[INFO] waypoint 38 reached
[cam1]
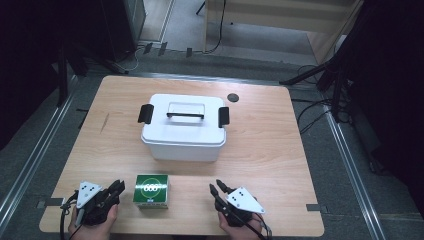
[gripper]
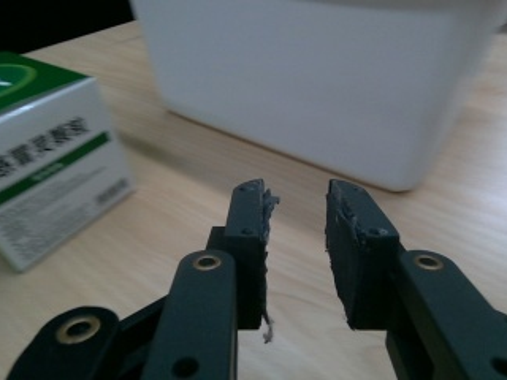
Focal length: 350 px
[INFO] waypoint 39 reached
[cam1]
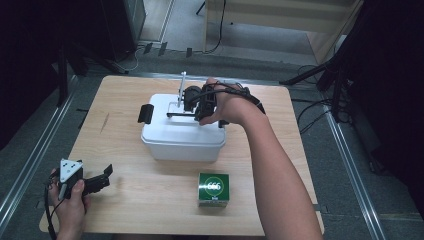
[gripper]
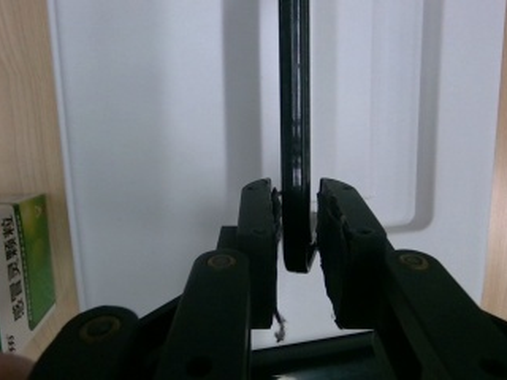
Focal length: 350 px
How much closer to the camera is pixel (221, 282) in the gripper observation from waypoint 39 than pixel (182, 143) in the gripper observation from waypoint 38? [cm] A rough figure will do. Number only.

19

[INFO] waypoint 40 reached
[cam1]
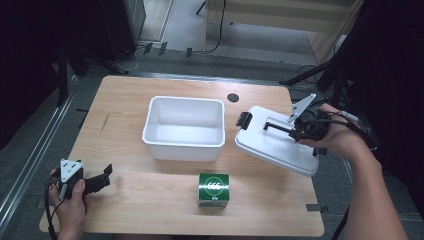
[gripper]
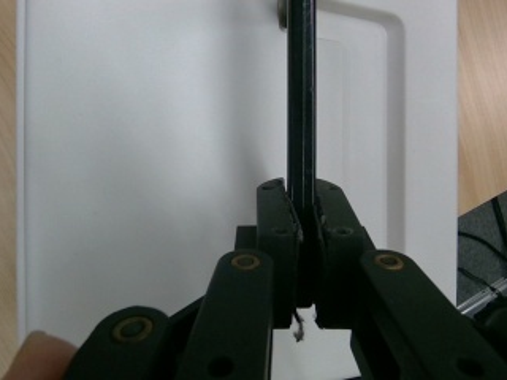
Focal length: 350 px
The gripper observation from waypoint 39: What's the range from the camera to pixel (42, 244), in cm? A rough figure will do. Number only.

24

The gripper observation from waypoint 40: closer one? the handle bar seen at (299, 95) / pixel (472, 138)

handle bar seen at (299, 95)

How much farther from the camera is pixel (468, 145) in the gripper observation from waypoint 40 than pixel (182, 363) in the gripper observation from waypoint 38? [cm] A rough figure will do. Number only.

26

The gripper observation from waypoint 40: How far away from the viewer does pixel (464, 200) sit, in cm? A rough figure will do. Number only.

31

